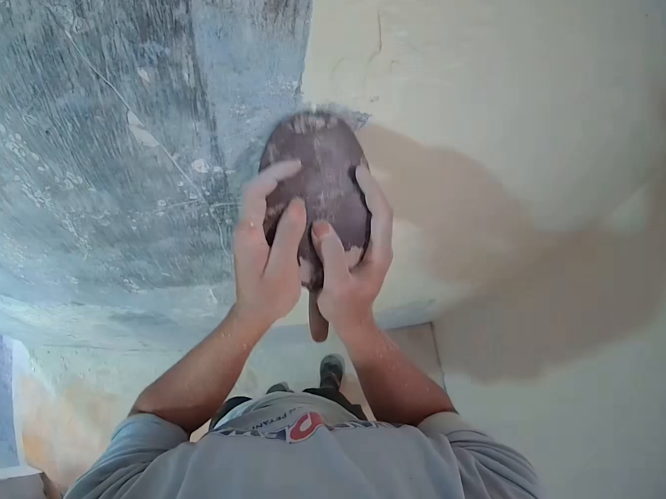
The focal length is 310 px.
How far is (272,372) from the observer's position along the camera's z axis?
1297 mm

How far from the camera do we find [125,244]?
1.256ft

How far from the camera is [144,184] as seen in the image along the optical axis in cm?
28.7

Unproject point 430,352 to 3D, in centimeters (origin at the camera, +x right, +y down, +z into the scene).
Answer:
(56.2, 57.5, 158.7)

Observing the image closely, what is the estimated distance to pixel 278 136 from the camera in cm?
24.8

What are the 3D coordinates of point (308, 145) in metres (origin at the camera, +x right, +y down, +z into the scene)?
(-0.020, -0.091, 0.256)

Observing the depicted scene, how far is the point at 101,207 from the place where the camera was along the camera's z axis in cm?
29.8

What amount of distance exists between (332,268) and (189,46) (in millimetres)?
218

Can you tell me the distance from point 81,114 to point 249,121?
159mm

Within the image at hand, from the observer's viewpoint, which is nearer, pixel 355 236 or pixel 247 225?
pixel 247 225

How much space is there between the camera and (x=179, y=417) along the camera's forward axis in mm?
297

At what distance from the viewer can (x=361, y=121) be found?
0.881 ft

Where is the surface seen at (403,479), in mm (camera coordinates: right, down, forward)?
(63, 184, 188)

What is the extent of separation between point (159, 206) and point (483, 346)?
1.468 meters

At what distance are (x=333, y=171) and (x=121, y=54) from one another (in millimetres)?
205

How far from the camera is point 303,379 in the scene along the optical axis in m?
1.349

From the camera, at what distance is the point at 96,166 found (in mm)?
237

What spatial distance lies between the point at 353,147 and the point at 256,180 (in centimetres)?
9.2

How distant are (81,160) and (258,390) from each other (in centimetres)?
132.1
